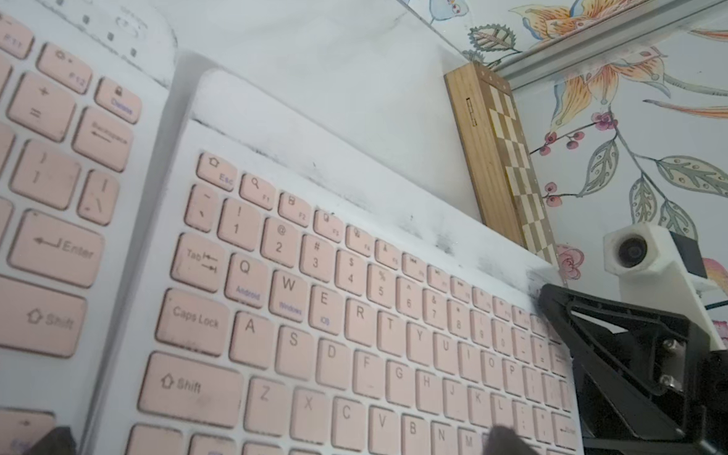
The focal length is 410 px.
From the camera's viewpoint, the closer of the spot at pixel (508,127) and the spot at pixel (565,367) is the spot at pixel (565,367).
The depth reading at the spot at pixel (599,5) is 56.3 cm.
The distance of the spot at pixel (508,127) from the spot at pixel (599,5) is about 24.5 cm.
